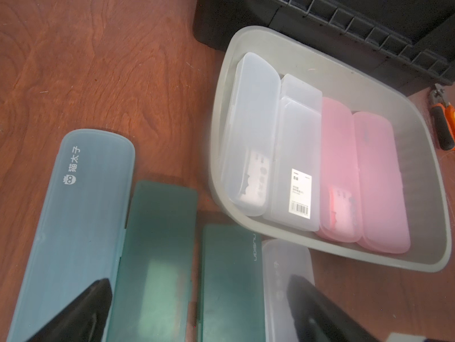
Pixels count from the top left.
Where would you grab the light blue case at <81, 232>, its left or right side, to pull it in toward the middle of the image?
right
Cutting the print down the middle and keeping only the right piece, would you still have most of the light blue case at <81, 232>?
no
